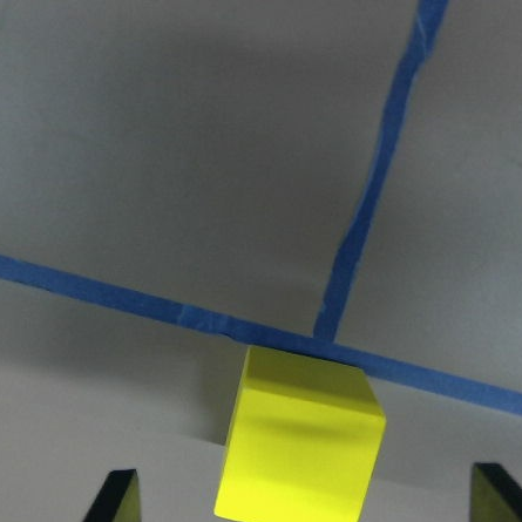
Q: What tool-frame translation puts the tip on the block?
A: 0.2 inches to the right / 0.3 inches up / 0.9 inches forward
